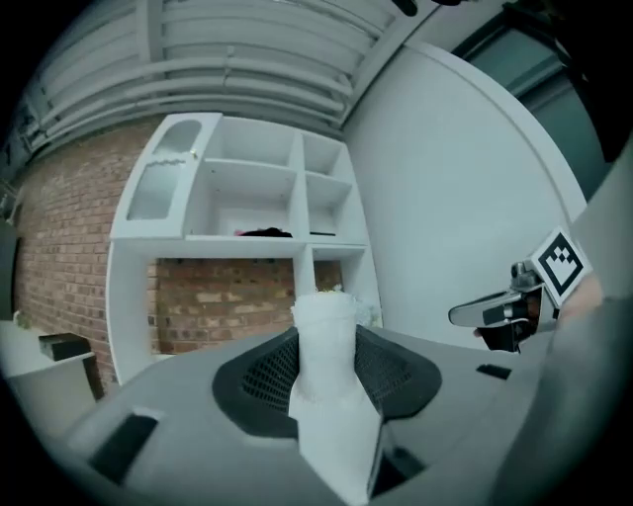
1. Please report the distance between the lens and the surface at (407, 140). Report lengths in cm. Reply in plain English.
The image puts the surface at (407, 140) at a depth of 70.6 cm.
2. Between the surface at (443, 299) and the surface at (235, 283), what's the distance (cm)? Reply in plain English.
Straight-line distance, the surface at (443, 299) to the surface at (235, 283): 98.8 cm.
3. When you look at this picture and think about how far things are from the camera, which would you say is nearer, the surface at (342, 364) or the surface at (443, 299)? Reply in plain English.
For the surface at (342, 364) versus the surface at (443, 299), closer to the camera is the surface at (342, 364).
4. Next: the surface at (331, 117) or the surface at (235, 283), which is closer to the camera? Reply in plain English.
Between the surface at (331, 117) and the surface at (235, 283), the one that comes first in depth is the surface at (235, 283).
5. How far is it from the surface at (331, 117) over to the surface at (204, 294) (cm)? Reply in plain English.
The real-world distance between the surface at (331, 117) and the surface at (204, 294) is approximately 161.4 cm.
